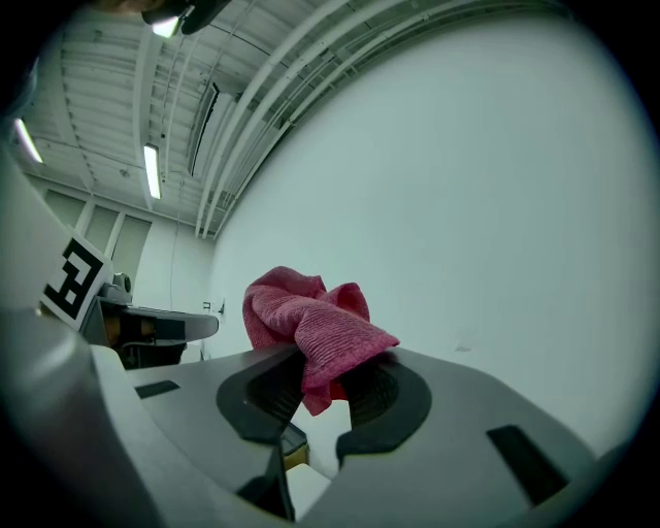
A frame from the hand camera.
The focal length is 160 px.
Question: How far off is the spot at (441, 295) from whoever took this picture in metres? Return JSON.
Answer: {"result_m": 0.256}

Question: The spot at (217, 138) is further than the pink cloth at (309, 320) by how much in metres? Return JSON.
Answer: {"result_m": 1.024}

Question: how far away is the spot at (281, 356) from the camera in this shot
Use metres. Return JSON.
Answer: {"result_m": 0.075}

Question: The spot at (228, 219) further away than the spot at (287, 138)? Return JSON.
Answer: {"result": true}

Question: At what distance from the camera does the spot at (272, 356) appear in metres? Return JSON.
Answer: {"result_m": 0.073}

Question: The spot at (227, 233) — depth in metres? Return JSON.
Answer: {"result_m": 1.923}

Question: how far away is the spot at (217, 138) from the pink cloth at (309, 320)
Use metres. Return JSON.
Answer: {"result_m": 1.962}

